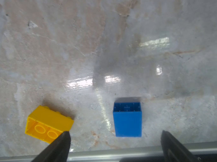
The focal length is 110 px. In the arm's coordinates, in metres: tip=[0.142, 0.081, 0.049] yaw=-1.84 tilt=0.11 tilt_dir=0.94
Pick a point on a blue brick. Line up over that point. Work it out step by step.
Blue brick: pixel (127, 121)
Spot straight below the gripper: (117, 114)
Offset right in the picture ≈ 0.011 m
Offset up in the picture ≈ -0.008 m
Picture right, in the arm's axes = (cos(yaw), sin(yaw)) = (cos(-1.84), sin(-1.84)) = (-0.266, -0.964)
Picture up, in the arm's axes = (-sin(yaw), cos(yaw)) = (0.964, -0.266)
Move = offset right × picture right + offset up × picture up = 0.011 × (-0.266, -0.964) + (-0.008) × (0.964, -0.266) = (-0.011, -0.008) m
Goal = tip + move = (0.142, 0.081) + (-0.011, -0.008) = (0.131, 0.073) m
Distance to move = √((-0.011)² + (-0.008)²) = 0.014 m
Lined up before moving (within 0.02 m)? 0.014 < 0.02, so yes
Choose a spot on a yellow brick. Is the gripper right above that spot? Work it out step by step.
Yellow brick: pixel (49, 124)
Spot straight below the gripper: (117, 114)
Offset right in the picture ≈ -0.079 m
Offset up in the picture ≈ -0.015 m
Picture right, in the arm's axes = (cos(yaw), sin(yaw)) = (cos(-1.84), sin(-1.84)) = (-0.266, -0.964)
Picture up, in the arm's axes = (-sin(yaw), cos(yaw)) = (0.964, -0.266)
Move = offset right × picture right + offset up × picture up = -0.079 × (-0.266, -0.964) + (-0.015) × (0.964, -0.266) = (0.007, 0.080) m
Goal = tip + move = (0.142, 0.081) + (0.007, 0.080) = (0.149, 0.161) m
Distance to move = √(0.007² + 0.080²) = 0.080 m
Lined up (within 0.02 m)? 0.080 ≥ 0.02, so no
